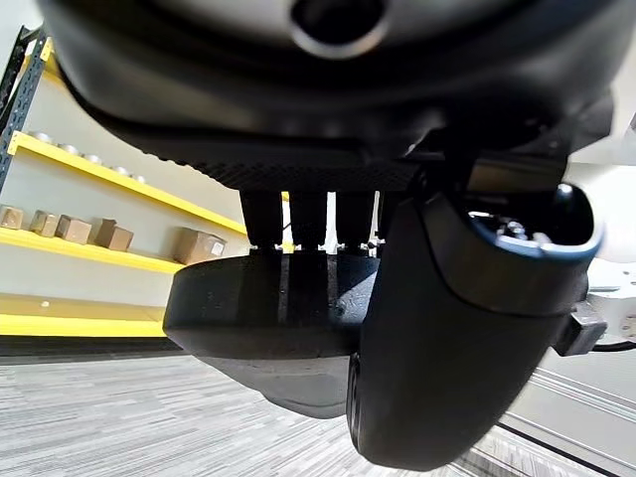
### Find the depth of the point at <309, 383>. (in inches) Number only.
4.3

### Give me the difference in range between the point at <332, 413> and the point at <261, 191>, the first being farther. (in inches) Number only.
1.6

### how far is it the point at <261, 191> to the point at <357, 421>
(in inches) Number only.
3.1

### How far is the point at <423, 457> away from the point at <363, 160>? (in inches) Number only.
3.2

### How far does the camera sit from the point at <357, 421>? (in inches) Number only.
3.6

